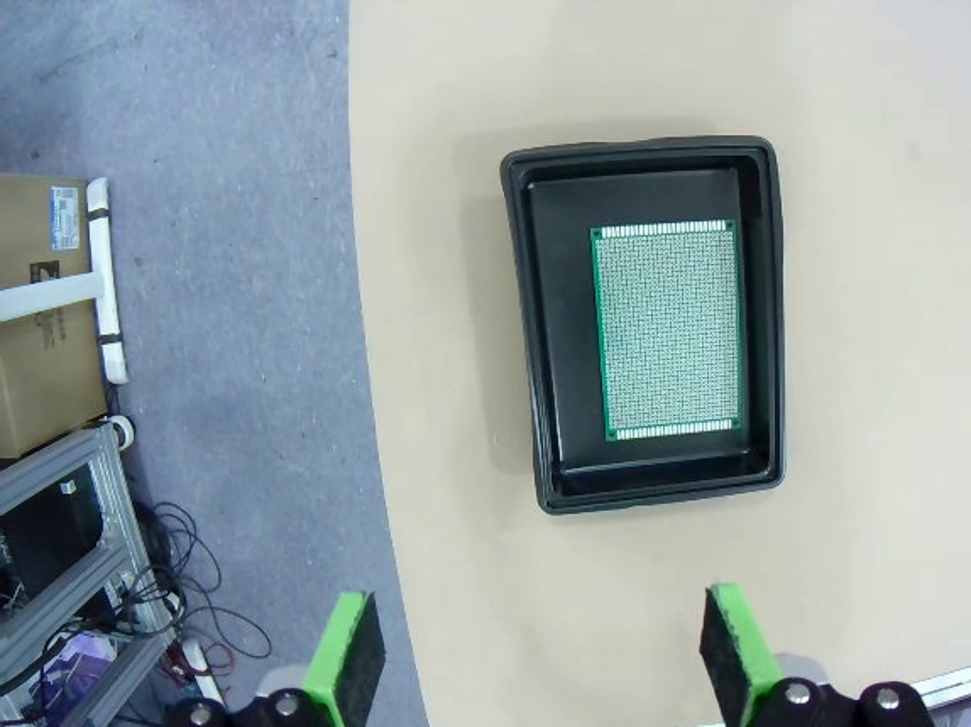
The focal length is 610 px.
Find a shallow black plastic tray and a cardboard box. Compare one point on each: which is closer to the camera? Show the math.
Shallow black plastic tray: at (562, 190), depth ≈ 30.6 cm
Cardboard box: at (51, 367), depth ≈ 100.9 cm
Comparison: 30.6 < 100.9
Answer: shallow black plastic tray
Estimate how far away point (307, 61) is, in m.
1.024
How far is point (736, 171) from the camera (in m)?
0.300
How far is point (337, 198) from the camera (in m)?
1.115
